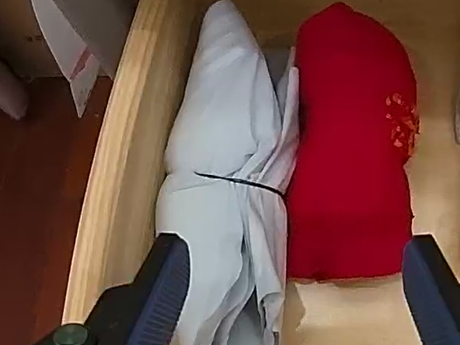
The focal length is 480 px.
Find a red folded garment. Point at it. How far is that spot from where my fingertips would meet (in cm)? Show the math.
Where the fingertips would meet: at (293, 235), depth ~ 13.1 cm
Red folded garment: at (351, 137), depth ~ 20.6 cm
Forward = object depth - fingertip depth = 20.6 - 13.1 = 7.5 cm
Right of the fingertips ~ 2.5 cm
Down from the fingertips ~ -2.4 cm
Straight-line distance = sqrt(forward**2 + right**2 + down**2) = sqrt(7.5**2 + 2.5**2 + (-2.4)**2) = 8.3 cm
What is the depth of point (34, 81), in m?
0.66
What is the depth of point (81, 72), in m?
0.30
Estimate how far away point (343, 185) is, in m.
0.20
